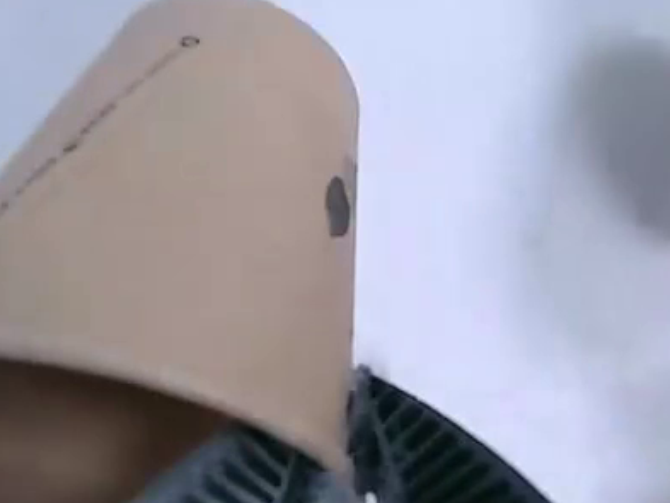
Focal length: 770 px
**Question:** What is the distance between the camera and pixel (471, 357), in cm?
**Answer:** 18.6 centimetres.

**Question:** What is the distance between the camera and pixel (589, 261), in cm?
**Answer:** 17.7 centimetres.

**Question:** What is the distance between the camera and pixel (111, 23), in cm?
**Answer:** 18.8 centimetres.

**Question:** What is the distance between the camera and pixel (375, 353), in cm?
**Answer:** 19.0 centimetres.

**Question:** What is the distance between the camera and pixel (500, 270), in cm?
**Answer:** 18.2 centimetres.

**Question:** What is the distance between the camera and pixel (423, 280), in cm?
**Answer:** 18.6 centimetres.

